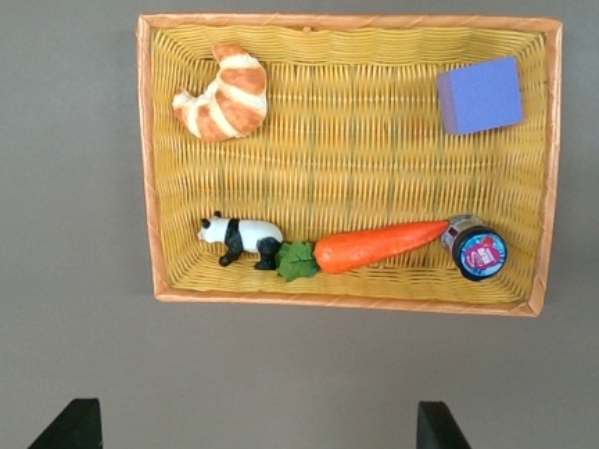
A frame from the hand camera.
Check: the spot at pixel 465,388 nearer than 100 centimetres to camera? Return a boolean.
true
Estimate the camera's range to the tray at pixel 351,162. I need it in cm. Say it as you would aloud.
fifty-eight centimetres
Check whether the distance from the camera to the spot at pixel 571,402 is below 200 centimetres. Return a boolean.
true
how far apart the spot at pixel 506,7 and the tray at pixel 351,162
I need it in cm. Say it as you would aloud.
twenty-two centimetres
In the actual world, the spot at pixel 574,61 is how far from the spot at pixel 465,388, in cm? Say it as you would aloud.
thirty-seven centimetres
Estimate the camera's range to the spot at pixel 375,197. I need it in cm. Say it as you would aloud.
fifty-eight centimetres
